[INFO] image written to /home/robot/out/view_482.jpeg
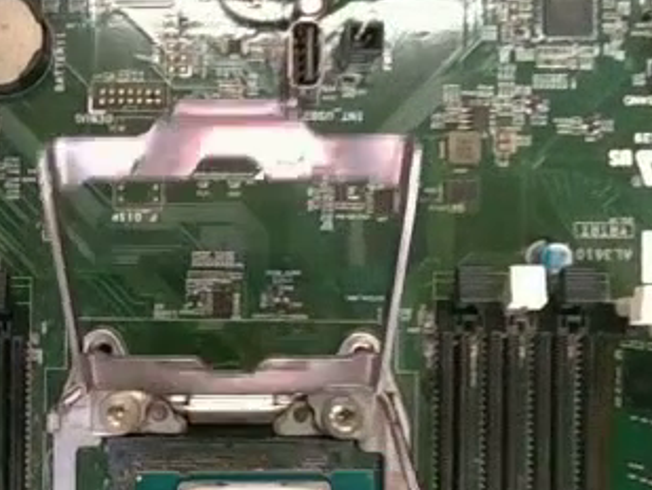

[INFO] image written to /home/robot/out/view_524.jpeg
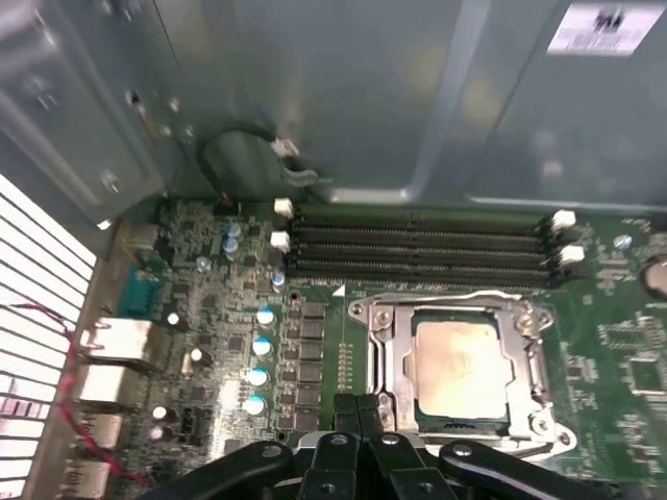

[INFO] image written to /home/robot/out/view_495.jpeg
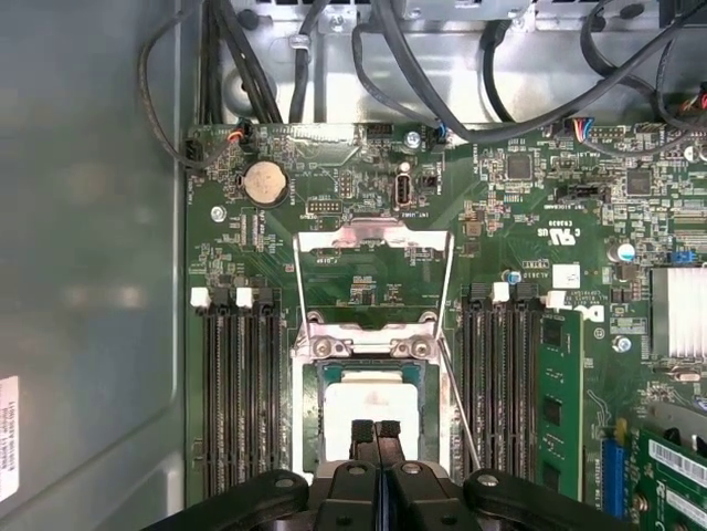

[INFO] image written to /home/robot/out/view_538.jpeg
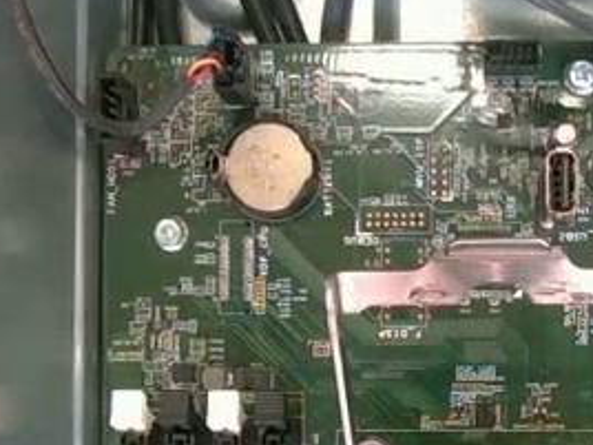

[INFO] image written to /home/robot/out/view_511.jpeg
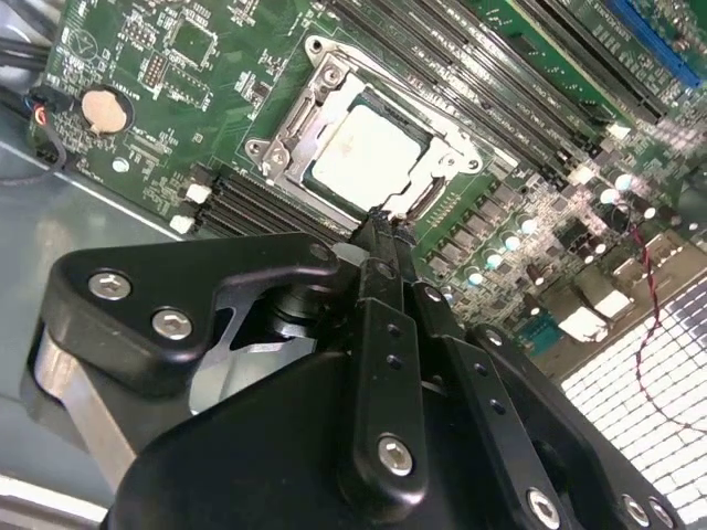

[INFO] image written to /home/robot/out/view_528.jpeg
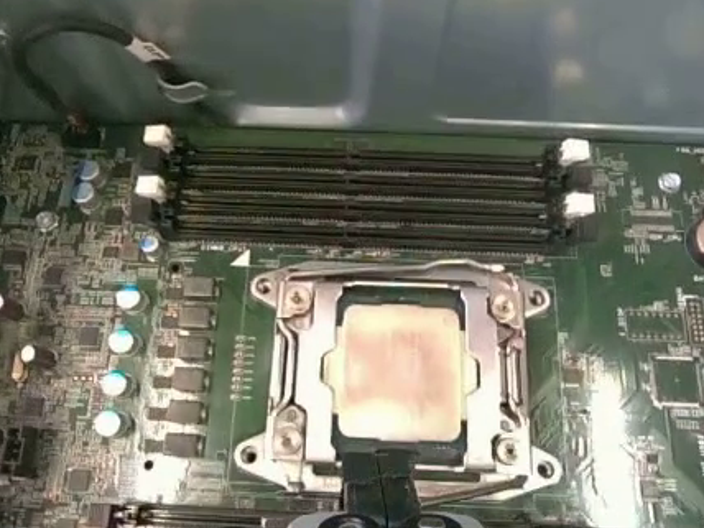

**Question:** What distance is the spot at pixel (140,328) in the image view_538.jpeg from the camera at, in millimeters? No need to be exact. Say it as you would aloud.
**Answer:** Two hundred ten millimetres.

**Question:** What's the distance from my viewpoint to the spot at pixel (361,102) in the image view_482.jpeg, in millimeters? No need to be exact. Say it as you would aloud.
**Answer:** One hundred eighty-four millimetres.

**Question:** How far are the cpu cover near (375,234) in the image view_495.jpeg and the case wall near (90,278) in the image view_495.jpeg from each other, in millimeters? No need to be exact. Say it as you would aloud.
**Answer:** One hundred twenty millimetres.

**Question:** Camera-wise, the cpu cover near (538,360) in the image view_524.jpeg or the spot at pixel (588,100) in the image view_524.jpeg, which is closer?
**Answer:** The spot at pixel (588,100) in the image view_524.jpeg.

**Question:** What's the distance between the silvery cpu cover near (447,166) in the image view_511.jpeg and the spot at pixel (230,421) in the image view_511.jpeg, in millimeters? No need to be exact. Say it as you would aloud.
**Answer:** One hundred seventy-nine millimetres.

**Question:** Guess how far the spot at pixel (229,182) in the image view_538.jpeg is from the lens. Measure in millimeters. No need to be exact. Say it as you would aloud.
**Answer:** Two hundred six millimetres.

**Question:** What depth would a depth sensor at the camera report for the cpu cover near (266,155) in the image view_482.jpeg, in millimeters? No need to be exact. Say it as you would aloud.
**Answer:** One hundred eighty-one millimetres.

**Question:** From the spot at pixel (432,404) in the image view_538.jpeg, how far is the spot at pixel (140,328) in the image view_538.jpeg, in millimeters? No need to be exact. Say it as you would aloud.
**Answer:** Sixty-nine millimetres.

